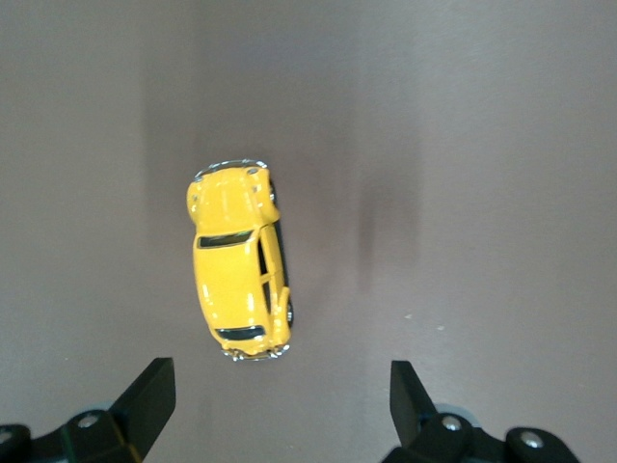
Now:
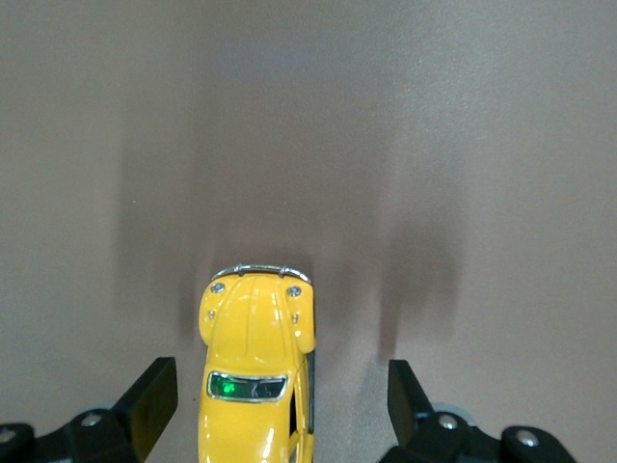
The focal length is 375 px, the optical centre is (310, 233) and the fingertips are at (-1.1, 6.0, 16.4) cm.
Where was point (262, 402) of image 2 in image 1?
[235, 245]
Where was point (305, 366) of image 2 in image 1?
[271, 231]
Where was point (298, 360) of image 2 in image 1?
[261, 219]
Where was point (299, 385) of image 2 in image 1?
[265, 239]
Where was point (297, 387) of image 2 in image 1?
[263, 239]
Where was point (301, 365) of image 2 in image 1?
[265, 225]
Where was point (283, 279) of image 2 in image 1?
[246, 167]
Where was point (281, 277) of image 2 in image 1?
[244, 167]
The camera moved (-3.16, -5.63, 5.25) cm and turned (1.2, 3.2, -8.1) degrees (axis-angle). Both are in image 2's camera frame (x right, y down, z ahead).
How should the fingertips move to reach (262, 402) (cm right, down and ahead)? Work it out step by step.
Same point in image 1: (235, 245)
Lens distortion: small
Without the rotation = (235, 245) rotated by (-1.2, -3.2, 8.1) degrees = (211, 241)
Parallax in y = 241 - 402 = -161 px
Pixels from centre = 241 - 233 = 8 px
Depth = (focal length * move down - pixels from centre * move ahead) / parallax = (375 * (-5.63) - 8 * 5.25) / (-161) = (-2111.25 - 42) / (-161) = -2153.25 / (-161) = 13.4 cm
Right of the camera = (x - centre x) * depth / focal length = (262 - 310) * 13.4 / 375 = -1.7 cm
Down from the camera = (y - centre y) * depth / focal length = (402 - 233) * 13.4 / 375 = 6.0 cm
From the fingertips = (right, down, depth) - fingertips = (-1.7, 6.0, 13.4) - (-1.1, 6.0, 16.4) = (-0.6, 0.0, -3.0) cm
Would closing now pinch that exact spot? maybe
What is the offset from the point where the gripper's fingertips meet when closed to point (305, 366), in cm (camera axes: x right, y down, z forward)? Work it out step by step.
Same point in image 1: (271, 231)
Lens distortion: small
Without the rotation = (271, 231) rotated by (-1.2, -3.2, 8.1) degrees = (250, 232)
Parallax in y = 232 - 366 = -134 px
Pixels from centre = 232 - 233 = -1 px
Depth = (focal length * move down - pixels from centre * move ahead) / parallax = (375 * (-5.63) - (-1) * 5.25) / (-134) = (-2111.25 - (-5.25)) / (-134) = -2106 / (-134) = 15.7 cm
Right of the camera = (x - centre x) * depth / focal length = (305 - 310) * 15.7 / 375 = -0.2 cm
Down from the camera = (y - centre y) * depth / focal length = (366 - 233) * 15.7 / 375 = 5.6 cm
From the fingertips = (right, down, depth) - fingertips = (-0.2, 5.6, 15.7) - (-1.1, 6.0, 16.4) = (0.9, -0.4, -0.7) cm
Would closing now pinch that exact spot? yes
